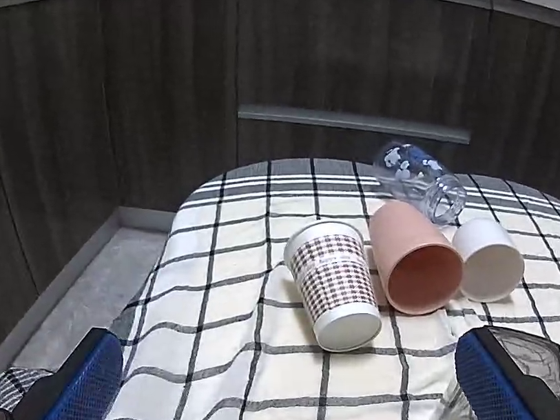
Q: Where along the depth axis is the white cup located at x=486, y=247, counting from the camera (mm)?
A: Roughly 349 millimetres.
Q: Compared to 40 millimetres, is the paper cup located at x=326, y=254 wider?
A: Yes
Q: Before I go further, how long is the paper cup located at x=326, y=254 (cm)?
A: Looks like 10.6 centimetres.
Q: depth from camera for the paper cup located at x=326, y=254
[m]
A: 0.330 metres.
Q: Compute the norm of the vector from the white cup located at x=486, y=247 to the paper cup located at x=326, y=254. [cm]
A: 14.8 centimetres
